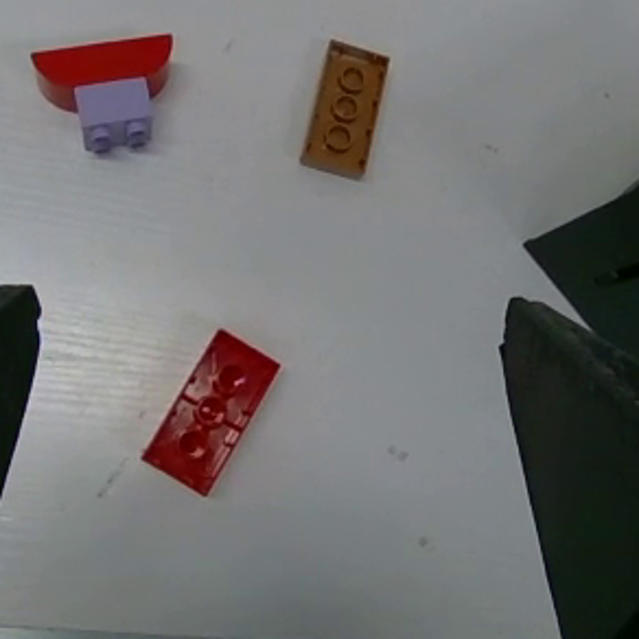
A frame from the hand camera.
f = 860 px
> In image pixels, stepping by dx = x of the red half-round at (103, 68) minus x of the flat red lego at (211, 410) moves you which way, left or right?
left
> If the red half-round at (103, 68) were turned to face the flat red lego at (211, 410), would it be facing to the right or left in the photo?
right
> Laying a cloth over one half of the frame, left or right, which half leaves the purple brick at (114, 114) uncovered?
right
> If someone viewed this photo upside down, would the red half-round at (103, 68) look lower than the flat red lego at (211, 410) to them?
yes
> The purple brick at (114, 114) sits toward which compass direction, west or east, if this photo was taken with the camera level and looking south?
east
